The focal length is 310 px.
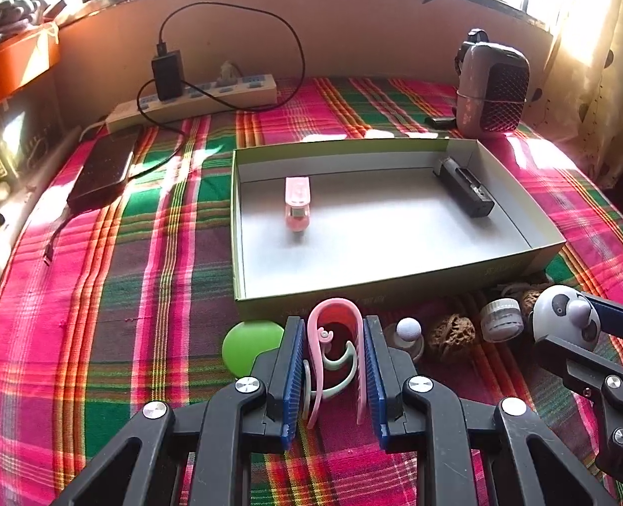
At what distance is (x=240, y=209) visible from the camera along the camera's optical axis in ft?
0.757

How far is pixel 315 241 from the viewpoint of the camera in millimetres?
219

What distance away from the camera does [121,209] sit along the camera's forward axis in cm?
24.5

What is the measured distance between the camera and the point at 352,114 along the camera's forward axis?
1.223ft

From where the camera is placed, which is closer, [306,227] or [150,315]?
[150,315]

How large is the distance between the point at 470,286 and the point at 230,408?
0.173 metres

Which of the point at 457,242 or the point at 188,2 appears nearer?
the point at 457,242

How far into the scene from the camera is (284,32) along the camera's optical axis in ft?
1.351

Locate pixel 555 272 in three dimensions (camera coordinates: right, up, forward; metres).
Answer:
(0.207, -0.018, 0.202)

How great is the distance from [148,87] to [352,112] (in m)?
0.336

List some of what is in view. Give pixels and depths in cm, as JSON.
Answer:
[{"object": "small white jar", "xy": [501, 316], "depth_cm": 15.3}, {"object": "white-ball knob", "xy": [408, 332], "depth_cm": 14.2}, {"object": "shallow green box", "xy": [381, 282], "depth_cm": 15.8}, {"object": "dark phone", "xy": [104, 168], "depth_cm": 27.3}, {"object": "black block", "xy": [466, 187], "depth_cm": 23.8}, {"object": "power strip", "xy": [192, 100], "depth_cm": 35.8}]

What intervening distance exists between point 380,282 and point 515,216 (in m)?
0.172

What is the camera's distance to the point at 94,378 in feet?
0.480

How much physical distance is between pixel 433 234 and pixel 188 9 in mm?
485

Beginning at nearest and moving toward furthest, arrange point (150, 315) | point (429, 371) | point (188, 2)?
point (429, 371) → point (150, 315) → point (188, 2)

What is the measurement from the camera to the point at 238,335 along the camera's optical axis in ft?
0.463

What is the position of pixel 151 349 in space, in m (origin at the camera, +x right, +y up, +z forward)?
(-0.099, -0.059, 0.164)

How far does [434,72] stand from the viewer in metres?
0.503
